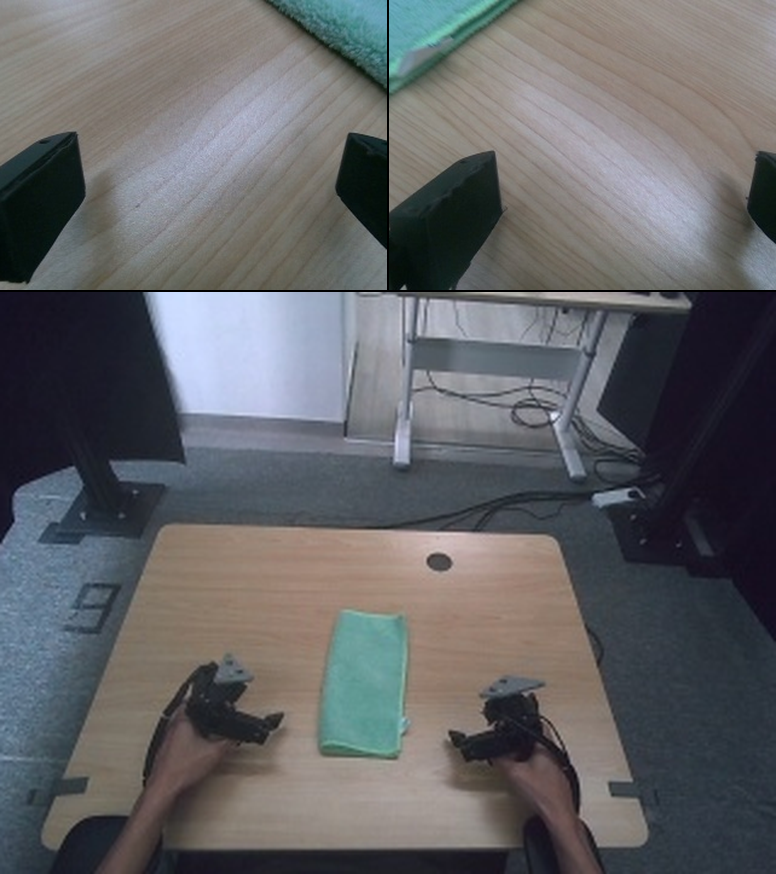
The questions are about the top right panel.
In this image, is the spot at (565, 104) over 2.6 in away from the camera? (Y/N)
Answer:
Y
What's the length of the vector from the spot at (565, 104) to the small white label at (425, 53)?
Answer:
7 cm
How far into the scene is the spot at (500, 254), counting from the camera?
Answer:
10 cm
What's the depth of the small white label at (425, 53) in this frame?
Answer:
13 cm
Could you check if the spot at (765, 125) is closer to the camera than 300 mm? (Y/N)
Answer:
Y
